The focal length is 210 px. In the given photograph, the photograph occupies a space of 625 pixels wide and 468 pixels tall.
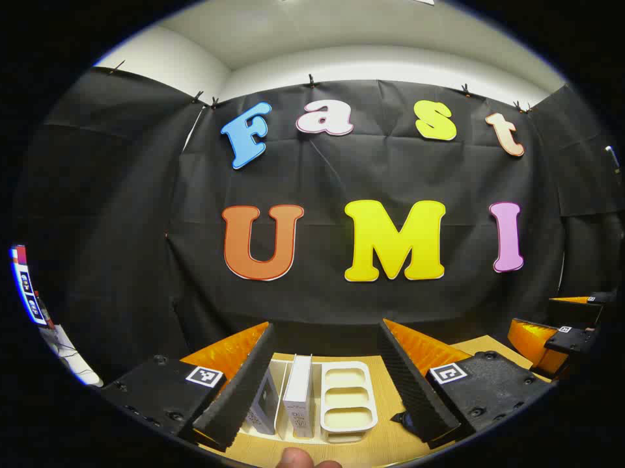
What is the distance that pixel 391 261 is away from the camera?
0.575 meters

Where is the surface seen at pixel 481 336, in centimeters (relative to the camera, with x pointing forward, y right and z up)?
(51.5, 66.5, -47.1)

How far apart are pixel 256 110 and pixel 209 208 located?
0.498 m

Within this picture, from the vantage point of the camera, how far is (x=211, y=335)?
0.653 meters

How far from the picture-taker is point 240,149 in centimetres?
68.3

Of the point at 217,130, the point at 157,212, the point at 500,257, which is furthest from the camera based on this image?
the point at 217,130

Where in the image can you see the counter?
(382, 442)

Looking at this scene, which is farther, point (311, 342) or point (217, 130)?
point (217, 130)

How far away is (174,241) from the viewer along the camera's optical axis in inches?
25.35

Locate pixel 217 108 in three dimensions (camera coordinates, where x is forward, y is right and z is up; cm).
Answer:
(74.6, -47.4, 68.4)

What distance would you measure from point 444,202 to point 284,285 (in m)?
0.597

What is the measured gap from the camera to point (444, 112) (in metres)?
0.589

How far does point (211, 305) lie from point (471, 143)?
120.6 cm

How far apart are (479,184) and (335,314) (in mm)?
722

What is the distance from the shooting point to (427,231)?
0.567 m

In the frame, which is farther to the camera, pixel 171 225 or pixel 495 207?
pixel 171 225

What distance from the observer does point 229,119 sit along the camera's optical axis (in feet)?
2.374

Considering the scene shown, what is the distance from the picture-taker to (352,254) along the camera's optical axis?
1.962 feet
